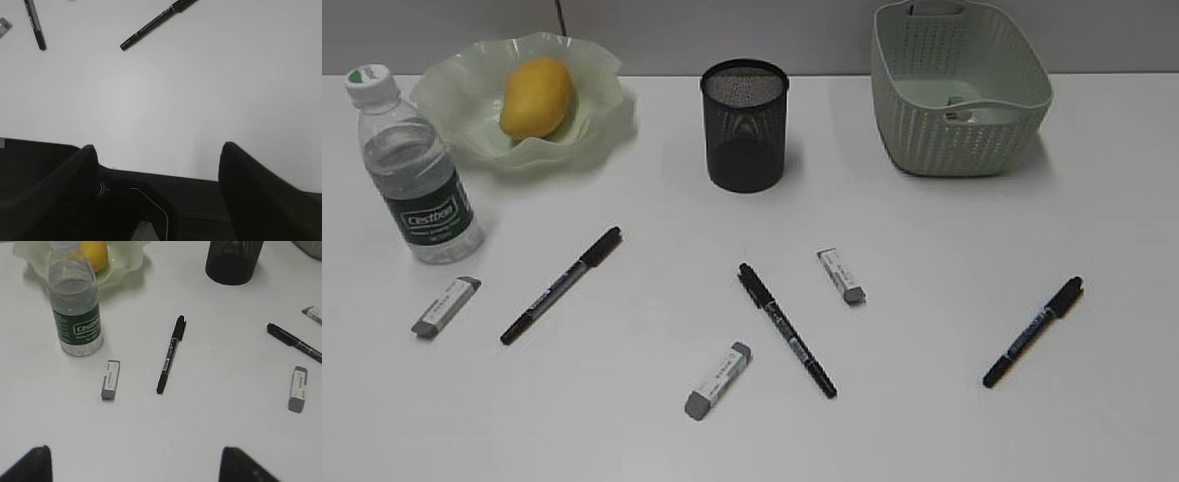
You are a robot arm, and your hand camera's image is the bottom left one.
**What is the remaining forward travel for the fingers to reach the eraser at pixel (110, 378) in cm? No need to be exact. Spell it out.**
Thirty-two centimetres.

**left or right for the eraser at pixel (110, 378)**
Left.

